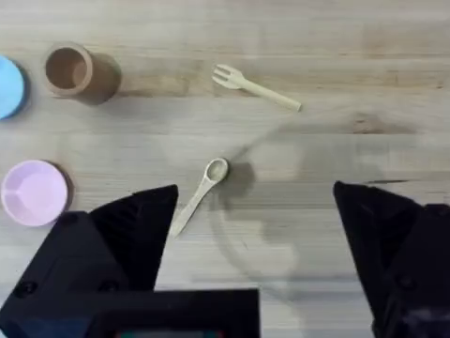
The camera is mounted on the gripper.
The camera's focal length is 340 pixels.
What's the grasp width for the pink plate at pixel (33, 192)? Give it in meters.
0.085

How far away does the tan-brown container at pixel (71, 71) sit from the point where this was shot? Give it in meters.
0.404

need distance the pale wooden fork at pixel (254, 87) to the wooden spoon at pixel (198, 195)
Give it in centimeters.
14.7

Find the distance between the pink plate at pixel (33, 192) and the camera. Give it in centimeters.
41.4

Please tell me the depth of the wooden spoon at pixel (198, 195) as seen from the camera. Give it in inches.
16.3

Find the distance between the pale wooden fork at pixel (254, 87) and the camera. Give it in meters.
0.413

